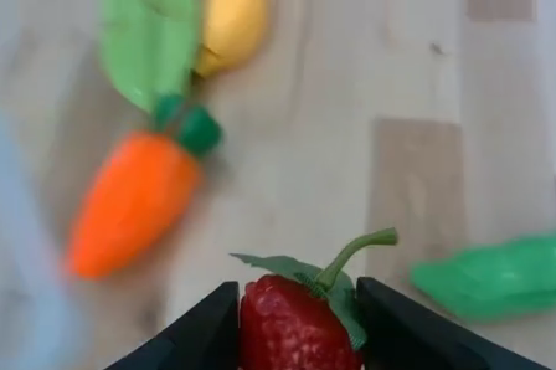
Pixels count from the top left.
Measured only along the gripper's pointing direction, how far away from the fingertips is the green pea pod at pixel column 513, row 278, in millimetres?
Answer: approx. 43 mm
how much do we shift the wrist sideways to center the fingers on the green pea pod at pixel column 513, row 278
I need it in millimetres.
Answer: right: 89 mm
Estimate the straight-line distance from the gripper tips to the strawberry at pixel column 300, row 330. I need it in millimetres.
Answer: approx. 20 mm
